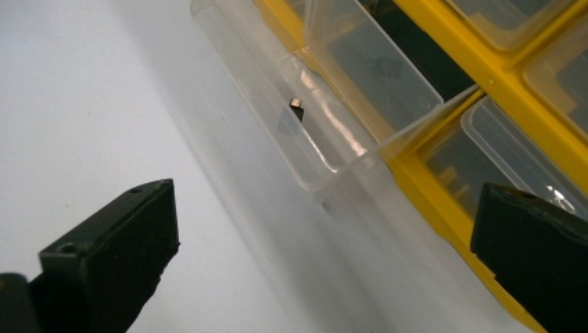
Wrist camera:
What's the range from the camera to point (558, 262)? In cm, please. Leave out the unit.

6.5

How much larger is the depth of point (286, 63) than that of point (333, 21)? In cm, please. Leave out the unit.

7.2

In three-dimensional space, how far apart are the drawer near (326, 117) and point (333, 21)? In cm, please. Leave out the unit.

7.7

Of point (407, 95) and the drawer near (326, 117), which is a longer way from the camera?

drawer near (326, 117)

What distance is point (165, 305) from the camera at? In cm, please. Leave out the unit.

19.5

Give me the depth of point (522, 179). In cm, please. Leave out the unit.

13.6

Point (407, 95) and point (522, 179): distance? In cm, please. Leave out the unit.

6.9

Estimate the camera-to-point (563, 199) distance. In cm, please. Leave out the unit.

13.0

